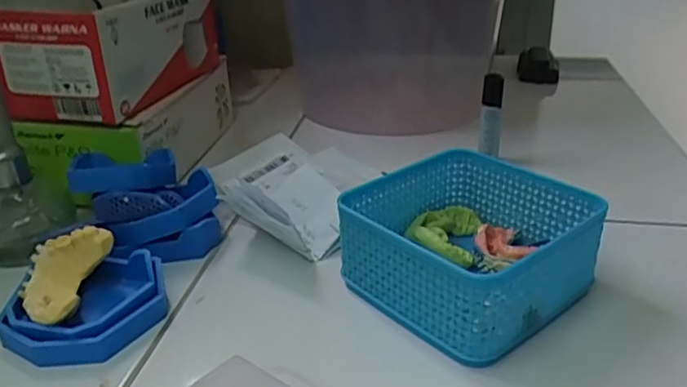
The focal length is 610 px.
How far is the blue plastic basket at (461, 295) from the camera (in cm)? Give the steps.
Edge pixels: (340, 258), (597, 258)
True size ≈ 17.0 cm
Apparent size = 597 - 340 = 257 px
Distance = focal length × true size / apparent size = 610 × 17.0 / 257 = 40.4 cm
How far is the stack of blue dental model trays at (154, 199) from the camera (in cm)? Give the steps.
Edge pixels: (69, 187), (215, 187)
True size ≈ 11.3 cm
Apparent size = 215 - 69 = 146 px
Distance = focal length × true size / apparent size = 610 × 11.3 / 146 = 47.2 cm
